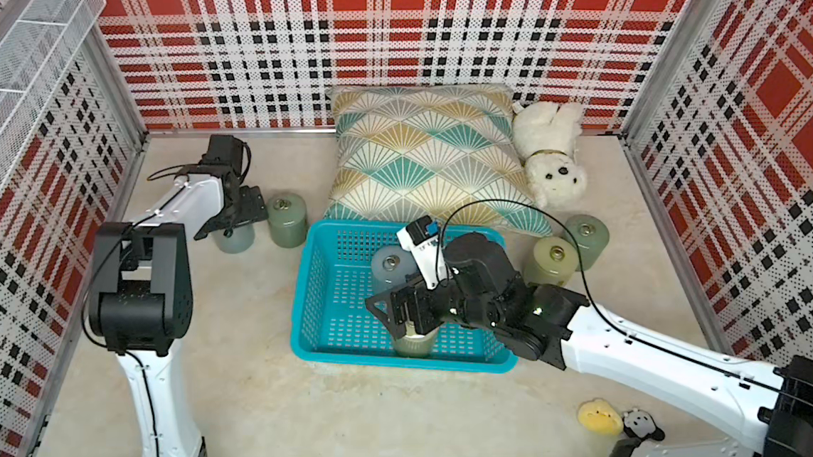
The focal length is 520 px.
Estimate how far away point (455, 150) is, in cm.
98.1
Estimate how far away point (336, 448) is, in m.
0.807
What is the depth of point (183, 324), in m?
0.577
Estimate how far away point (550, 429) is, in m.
0.817
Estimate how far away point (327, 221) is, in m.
0.957
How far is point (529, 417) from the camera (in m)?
0.842
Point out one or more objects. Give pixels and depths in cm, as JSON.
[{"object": "white plush bear", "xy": [547, 137], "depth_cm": 110.3}, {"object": "yellow plush toy", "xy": [597, 414], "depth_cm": 81.1}]
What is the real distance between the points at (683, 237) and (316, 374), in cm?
80.9
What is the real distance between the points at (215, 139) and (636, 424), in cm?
79.8
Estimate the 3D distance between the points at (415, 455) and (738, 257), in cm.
67.3
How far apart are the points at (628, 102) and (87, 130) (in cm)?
120.1
